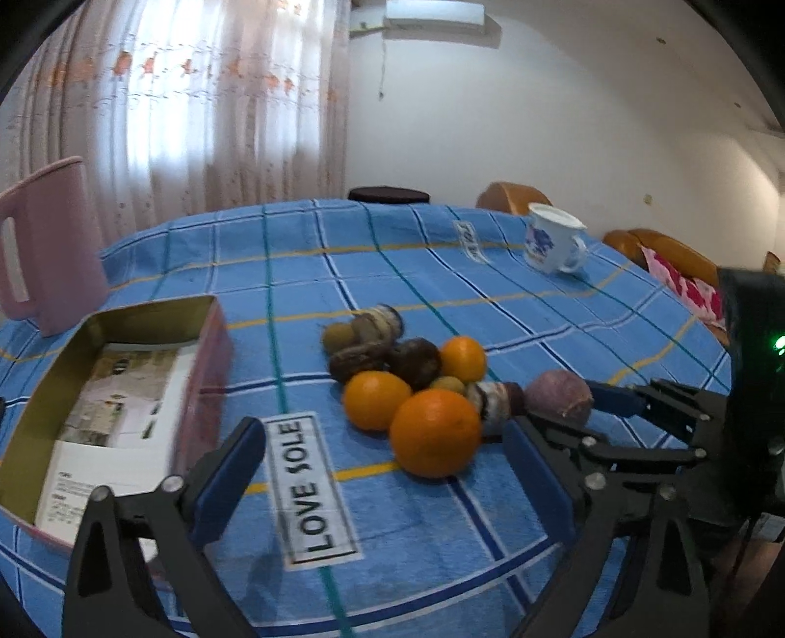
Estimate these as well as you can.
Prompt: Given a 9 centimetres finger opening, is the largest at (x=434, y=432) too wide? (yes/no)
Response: No.

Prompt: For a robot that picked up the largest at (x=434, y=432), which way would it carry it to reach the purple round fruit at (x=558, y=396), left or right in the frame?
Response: Right.

